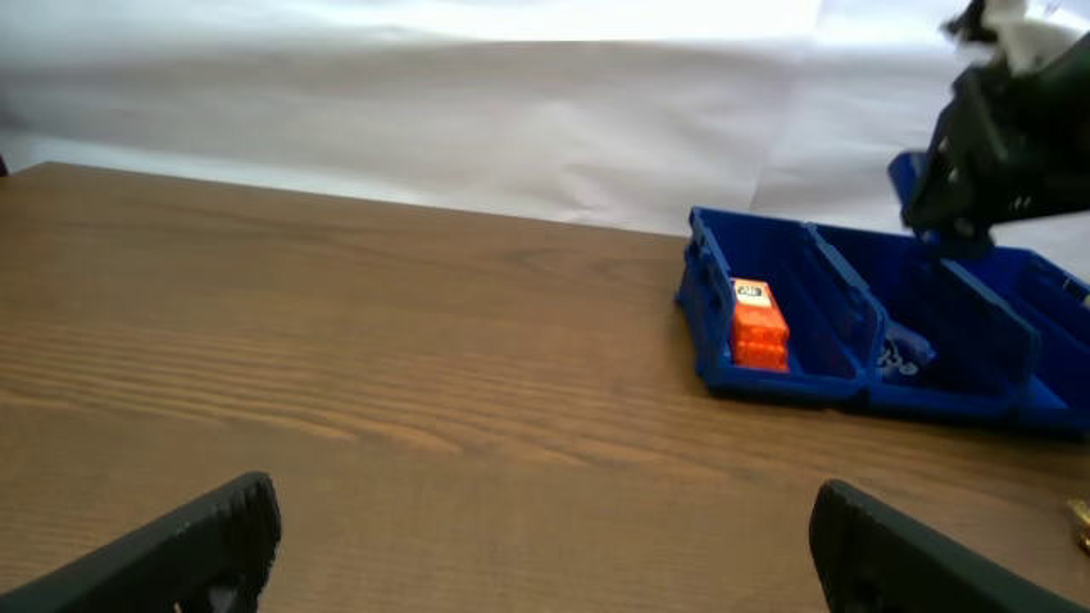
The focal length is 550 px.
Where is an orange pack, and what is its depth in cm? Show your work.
Pixel: (760, 324)
Edge pixels: (732, 322), (787, 327)
Size in pixels = √((787 − 732)² + (327 − 322)²) = 55 px
True size ≈ 3.8 cm
Depth = focal length × true size ÷ size in pixels = 550 × 3.8 ÷ 55 = 38.0 cm
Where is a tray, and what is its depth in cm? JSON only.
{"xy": [768, 383], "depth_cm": 36.9}
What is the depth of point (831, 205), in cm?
59.6
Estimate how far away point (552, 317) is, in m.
0.456
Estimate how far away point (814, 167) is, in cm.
57.4
